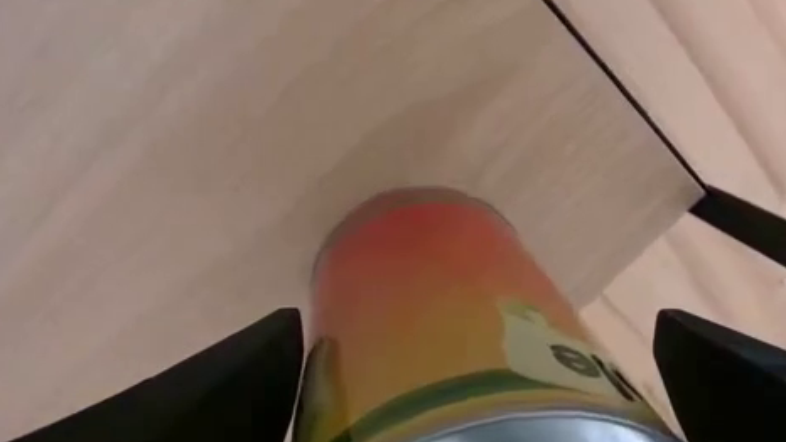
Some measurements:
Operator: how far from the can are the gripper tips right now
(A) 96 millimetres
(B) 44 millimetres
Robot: B
